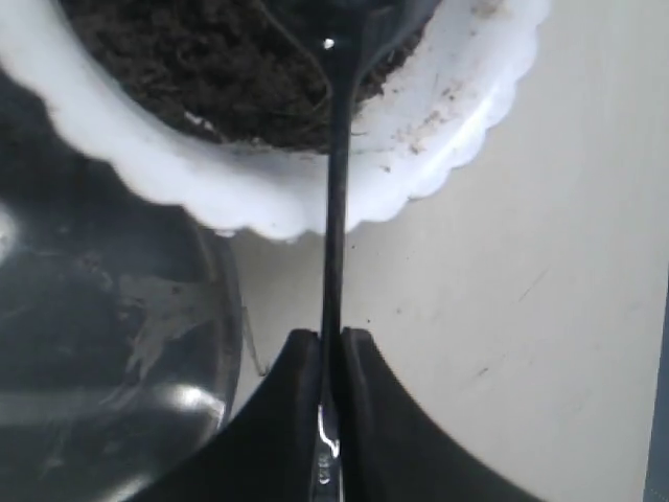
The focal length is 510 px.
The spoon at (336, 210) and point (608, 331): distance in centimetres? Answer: 31.2 cm
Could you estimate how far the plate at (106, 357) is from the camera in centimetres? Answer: 18.5 cm
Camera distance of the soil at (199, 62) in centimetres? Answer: 12.8 cm
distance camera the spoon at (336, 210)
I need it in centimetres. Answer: 10.7 cm
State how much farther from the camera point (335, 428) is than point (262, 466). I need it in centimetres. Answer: 4.3 cm
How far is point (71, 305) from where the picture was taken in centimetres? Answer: 17.4 cm
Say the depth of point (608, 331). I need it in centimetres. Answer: 34.8 cm
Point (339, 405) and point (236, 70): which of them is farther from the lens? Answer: Point (236, 70)
